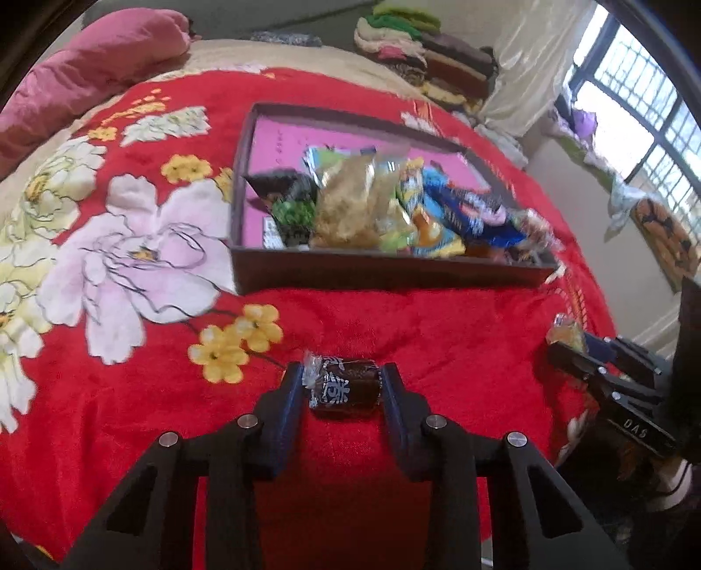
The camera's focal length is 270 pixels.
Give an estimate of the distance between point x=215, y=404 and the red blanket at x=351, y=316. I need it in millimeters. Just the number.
84
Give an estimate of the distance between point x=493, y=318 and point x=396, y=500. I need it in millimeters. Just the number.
151
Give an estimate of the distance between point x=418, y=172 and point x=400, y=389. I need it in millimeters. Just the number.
182
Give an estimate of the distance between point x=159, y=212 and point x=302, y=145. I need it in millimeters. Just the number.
155
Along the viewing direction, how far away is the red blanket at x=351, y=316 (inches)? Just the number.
6
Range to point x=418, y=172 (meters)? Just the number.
0.20
